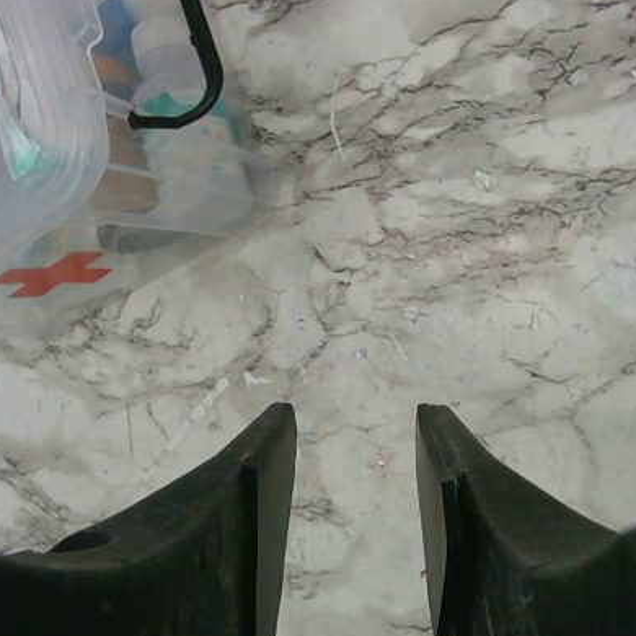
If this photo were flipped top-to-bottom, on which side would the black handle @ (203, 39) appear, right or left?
Left.

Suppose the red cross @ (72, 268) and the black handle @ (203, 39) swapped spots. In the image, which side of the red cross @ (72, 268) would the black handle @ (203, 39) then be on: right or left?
Left.

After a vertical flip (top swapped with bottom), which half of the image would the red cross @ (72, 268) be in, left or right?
Left.

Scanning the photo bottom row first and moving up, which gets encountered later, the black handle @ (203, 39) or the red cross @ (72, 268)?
The black handle.

